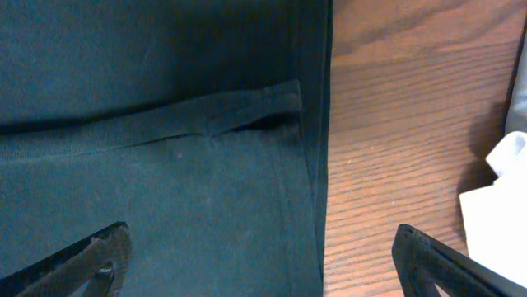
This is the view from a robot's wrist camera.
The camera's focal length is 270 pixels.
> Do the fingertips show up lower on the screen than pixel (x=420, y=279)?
No
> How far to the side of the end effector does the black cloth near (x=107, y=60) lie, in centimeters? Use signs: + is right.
-8.0
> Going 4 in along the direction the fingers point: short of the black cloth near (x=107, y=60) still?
No
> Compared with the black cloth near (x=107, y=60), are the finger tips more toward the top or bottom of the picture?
Bottom
